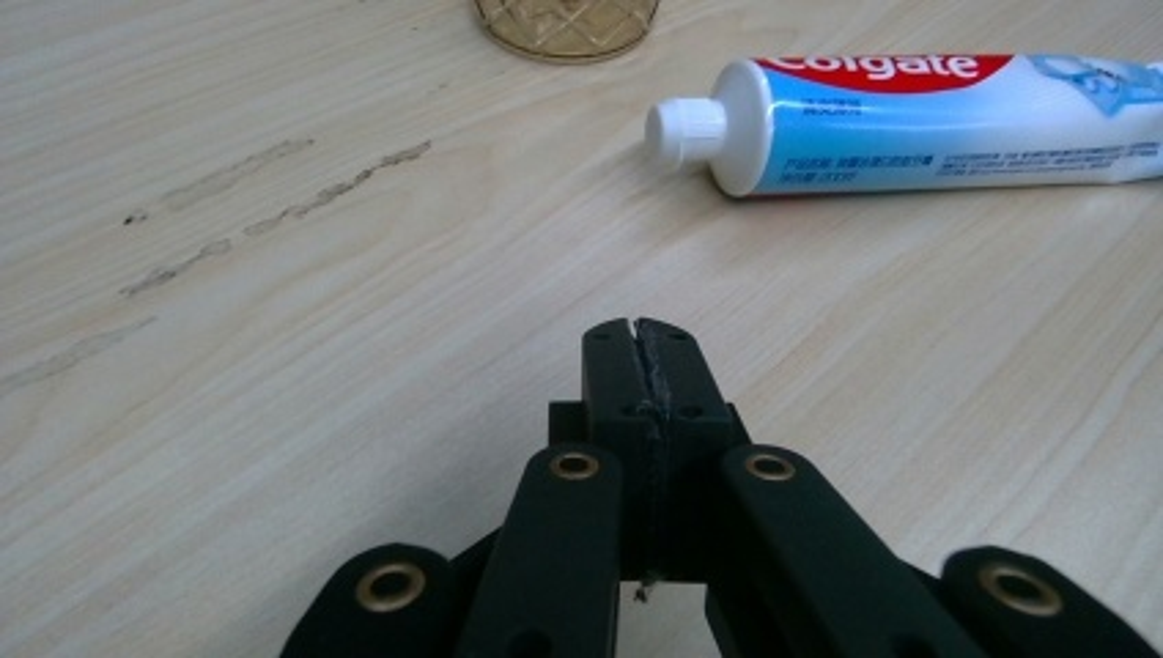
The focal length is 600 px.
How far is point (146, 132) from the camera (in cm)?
18.5
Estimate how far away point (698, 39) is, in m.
0.223
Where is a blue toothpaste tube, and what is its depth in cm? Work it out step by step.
Position in the image: (881, 122)
Edges: (903, 55), (907, 186)
Apparent size = √((907 − 903)² + (186 − 55)²) = 131 px
True size ≈ 3.8 cm
Distance = focal length × true size / apparent size = 600 × 3.8 / 131 = 17.4 cm
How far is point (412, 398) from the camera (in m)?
0.147
